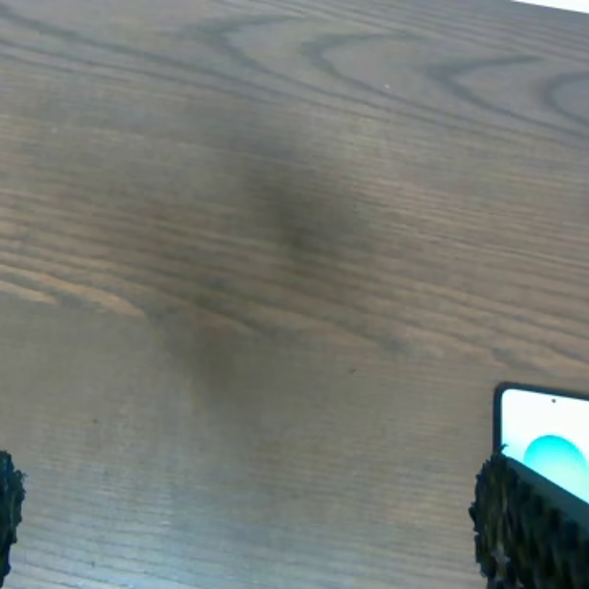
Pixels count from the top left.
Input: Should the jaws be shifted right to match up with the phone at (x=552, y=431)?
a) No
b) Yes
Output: b
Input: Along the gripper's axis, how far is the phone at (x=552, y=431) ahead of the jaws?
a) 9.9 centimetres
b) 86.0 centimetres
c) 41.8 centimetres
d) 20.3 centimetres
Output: d
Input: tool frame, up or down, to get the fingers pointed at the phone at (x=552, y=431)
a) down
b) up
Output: a
